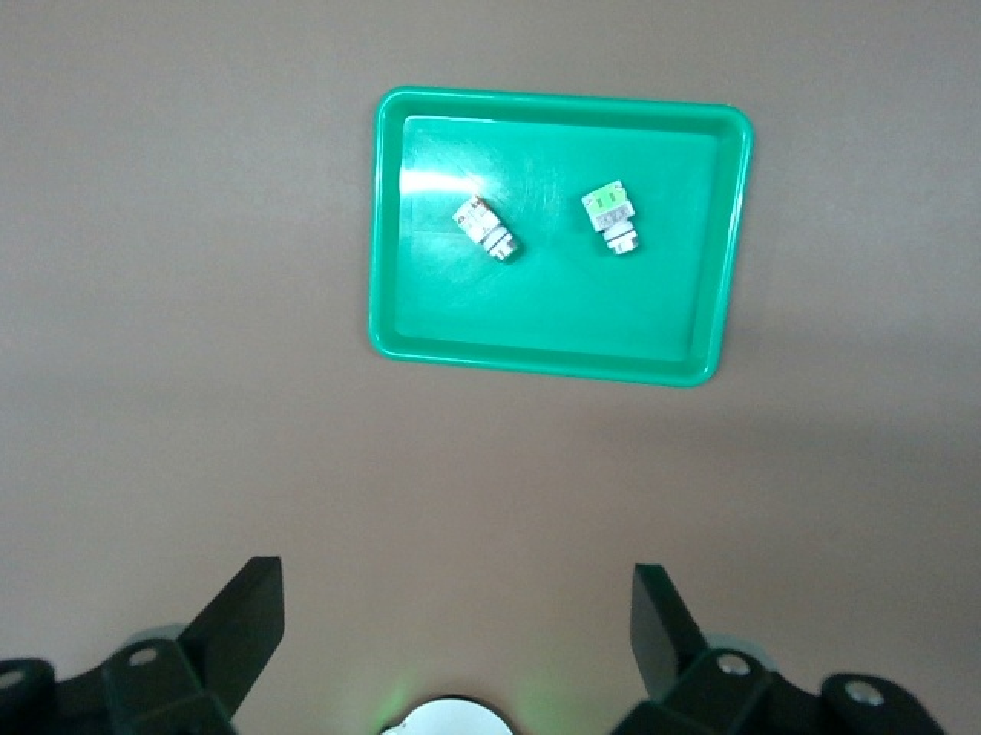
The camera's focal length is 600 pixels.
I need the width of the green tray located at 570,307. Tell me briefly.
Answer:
It measures about 333 mm.
